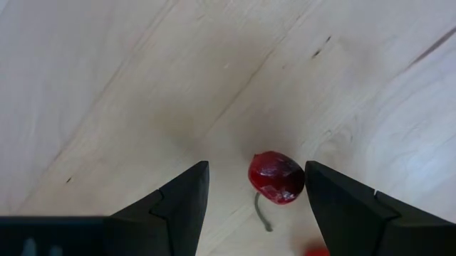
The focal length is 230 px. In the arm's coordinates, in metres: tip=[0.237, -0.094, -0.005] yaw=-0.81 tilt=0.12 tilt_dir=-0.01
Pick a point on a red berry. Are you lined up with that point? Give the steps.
Red berry: pixel (276, 173)
Going straight down, the gripper lands at: (251, 170)
Error right in the image ≈ 0.009 m
Error up in the image ≈ 0.004 m
Image right, in the arm's axes = (cos(yaw), sin(yaw)) = (cos(-0.81), sin(-0.81)) = (0.689, -0.724)
Image up, in the arm's axes = (-sin(yaw), cos(yaw)) = (0.724, 0.689)
Move = error right · image right + error up · image up = 0.009 · (0.689, -0.724) + 0.004 · (0.724, 0.689) = (0.009, -0.004) m
Goal = tip + move = (0.237, -0.094) + (0.009, -0.004) = (0.246, -0.098) m
Length of the move = √(0.009² + (-0.004)²) = 0.010 m
Lined up (within 0.02 m)? 0.010 < 0.02, so yes
